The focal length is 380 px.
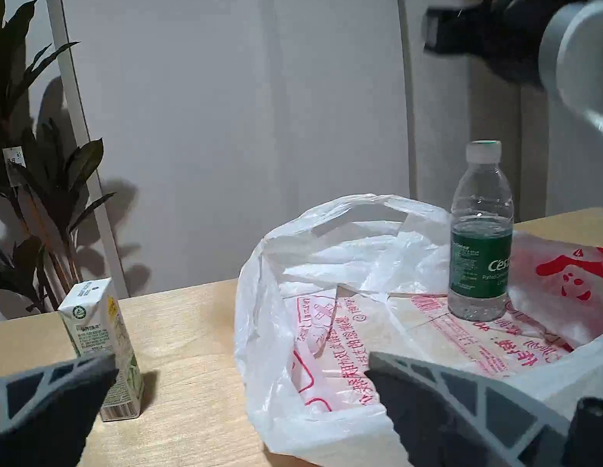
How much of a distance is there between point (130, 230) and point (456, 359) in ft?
4.967

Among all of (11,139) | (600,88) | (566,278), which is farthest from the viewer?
(11,139)

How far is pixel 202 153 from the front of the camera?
1577mm

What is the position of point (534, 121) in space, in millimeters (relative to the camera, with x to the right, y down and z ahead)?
(1187, -565, 1888)

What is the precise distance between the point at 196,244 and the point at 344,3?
1155mm

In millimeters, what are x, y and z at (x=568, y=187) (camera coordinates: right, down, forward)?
(1406, -249, 1941)

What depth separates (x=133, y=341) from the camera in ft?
1.401

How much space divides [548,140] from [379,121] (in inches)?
37.11

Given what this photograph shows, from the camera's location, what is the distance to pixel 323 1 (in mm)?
1383

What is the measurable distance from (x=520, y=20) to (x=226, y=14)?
1495mm

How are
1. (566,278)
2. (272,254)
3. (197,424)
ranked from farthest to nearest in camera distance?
(272,254) > (566,278) > (197,424)

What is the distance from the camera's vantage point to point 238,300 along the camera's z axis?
386 millimetres

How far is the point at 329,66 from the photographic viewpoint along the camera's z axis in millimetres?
1451

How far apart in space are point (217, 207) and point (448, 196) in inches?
46.16

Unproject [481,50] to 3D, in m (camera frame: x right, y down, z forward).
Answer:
(0.136, -0.136, 0.278)

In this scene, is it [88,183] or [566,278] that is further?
[88,183]

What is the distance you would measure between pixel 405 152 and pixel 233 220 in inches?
31.30

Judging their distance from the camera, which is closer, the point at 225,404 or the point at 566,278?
the point at 225,404

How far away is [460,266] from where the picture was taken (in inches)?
15.67

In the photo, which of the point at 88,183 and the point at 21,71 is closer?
the point at 21,71

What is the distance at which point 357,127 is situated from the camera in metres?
1.545

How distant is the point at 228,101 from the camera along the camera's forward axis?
5.093 ft

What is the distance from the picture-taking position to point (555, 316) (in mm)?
359
